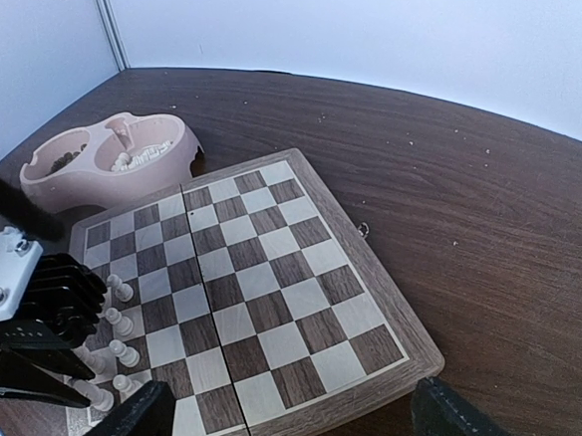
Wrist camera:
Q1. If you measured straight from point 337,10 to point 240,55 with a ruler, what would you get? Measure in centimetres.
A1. 24.7

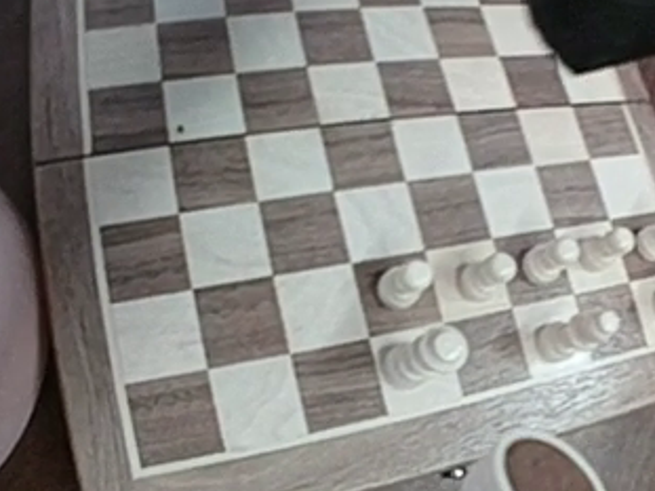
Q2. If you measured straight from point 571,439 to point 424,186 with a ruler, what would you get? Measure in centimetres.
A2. 12.9

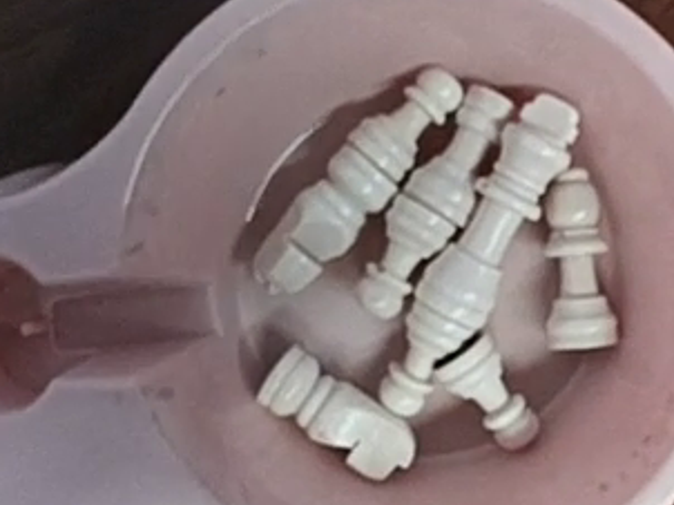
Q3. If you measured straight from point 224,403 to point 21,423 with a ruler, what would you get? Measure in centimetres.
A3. 4.6

